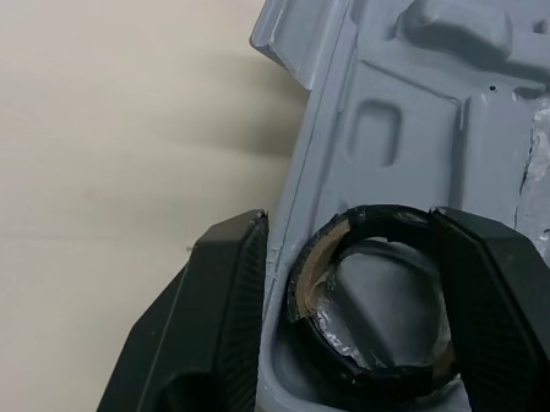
- camera-to-tape roll at column 375, row 309 distance: 11.2 centimetres
- lens-to-surface at column 349, row 78 distance: 14.2 centimetres
- nearer to lens (the surface at column 237, row 300 / the surface at column 353, row 62): the surface at column 237, row 300
- the surface at column 249, row 208 range from camera: 13.8 centimetres
- the surface at column 402, row 95 camera depth: 14.3 centimetres
